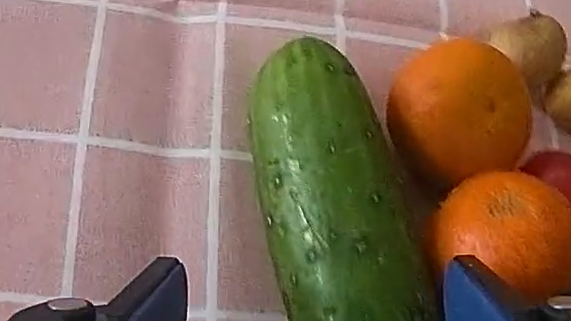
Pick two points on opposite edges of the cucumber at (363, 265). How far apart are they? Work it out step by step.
Physical size ≈ 3.5 cm
Opposite edges: (281, 291), (418, 248)
Apparent size = √((418 - 281)² + (291 - 248)²) = 144 px
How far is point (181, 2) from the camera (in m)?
0.231
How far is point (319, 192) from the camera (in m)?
0.179
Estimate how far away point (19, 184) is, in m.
0.187
